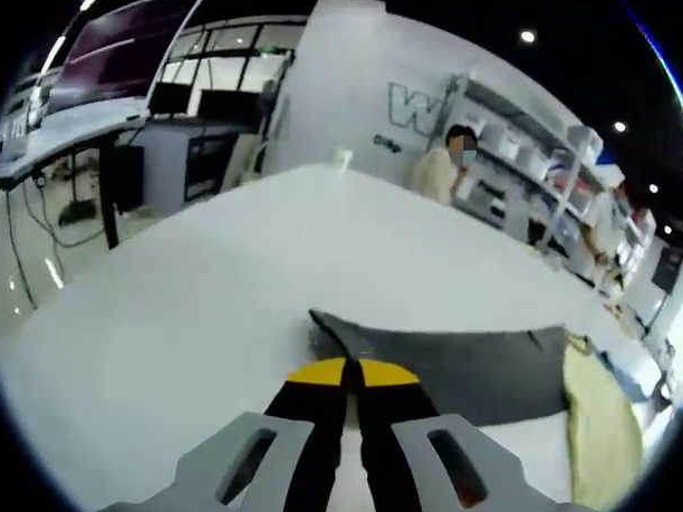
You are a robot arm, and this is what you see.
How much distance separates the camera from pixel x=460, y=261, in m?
Maybe 0.430 m.
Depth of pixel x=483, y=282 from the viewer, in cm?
About 37.9 cm.
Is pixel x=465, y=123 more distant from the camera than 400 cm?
No
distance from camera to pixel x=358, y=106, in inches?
It's roughly 88.0 in from the lens.
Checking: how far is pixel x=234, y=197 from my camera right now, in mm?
I'd say 382 mm.
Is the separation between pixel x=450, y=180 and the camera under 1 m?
No
